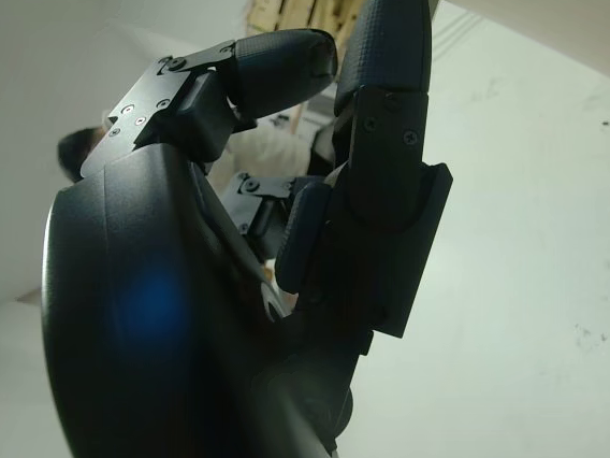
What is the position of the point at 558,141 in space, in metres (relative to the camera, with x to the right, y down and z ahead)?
(0.156, -0.054, 0.202)

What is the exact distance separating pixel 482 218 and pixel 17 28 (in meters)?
1.902

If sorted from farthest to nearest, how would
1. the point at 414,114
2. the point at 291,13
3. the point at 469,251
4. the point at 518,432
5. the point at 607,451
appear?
the point at 291,13
the point at 469,251
the point at 518,432
the point at 607,451
the point at 414,114

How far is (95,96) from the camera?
161.1 cm

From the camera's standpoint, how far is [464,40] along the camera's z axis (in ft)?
1.168

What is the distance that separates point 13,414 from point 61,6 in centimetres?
174.7

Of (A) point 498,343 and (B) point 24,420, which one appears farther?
(B) point 24,420

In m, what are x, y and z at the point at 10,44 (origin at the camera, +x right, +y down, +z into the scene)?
(-1.255, -0.785, 1.269)

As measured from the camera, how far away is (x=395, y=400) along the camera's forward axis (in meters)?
0.261

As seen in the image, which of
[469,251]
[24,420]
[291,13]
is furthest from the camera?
[291,13]

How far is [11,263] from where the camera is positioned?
5.041 ft

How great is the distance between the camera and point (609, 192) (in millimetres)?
165

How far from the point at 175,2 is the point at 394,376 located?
6.478ft

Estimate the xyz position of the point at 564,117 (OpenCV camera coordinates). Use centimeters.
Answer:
(16.1, -6.9, 20.3)

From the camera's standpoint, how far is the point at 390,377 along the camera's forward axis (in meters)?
0.277

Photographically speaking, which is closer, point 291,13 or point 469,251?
point 469,251

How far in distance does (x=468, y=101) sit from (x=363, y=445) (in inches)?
12.86

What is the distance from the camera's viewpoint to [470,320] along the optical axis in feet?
0.717

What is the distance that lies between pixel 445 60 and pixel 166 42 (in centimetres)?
174.5

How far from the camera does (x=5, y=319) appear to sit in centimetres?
149.6

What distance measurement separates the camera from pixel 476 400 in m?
0.194

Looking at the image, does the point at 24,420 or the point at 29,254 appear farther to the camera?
the point at 29,254

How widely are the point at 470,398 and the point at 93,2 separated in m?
2.075
